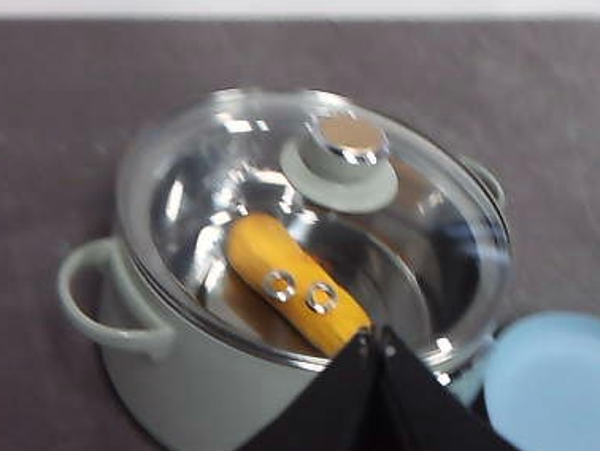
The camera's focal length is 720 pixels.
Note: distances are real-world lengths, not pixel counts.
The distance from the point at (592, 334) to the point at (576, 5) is 28.6 inches.
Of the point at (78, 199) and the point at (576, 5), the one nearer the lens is the point at (78, 199).
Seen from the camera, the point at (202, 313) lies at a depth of 14.4 inches.
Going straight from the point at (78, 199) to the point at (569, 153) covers 21.0 inches.
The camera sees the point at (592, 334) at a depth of 22.6 inches.
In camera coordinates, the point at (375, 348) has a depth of 4.7 inches.
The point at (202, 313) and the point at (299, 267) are 4.1 inches apart.
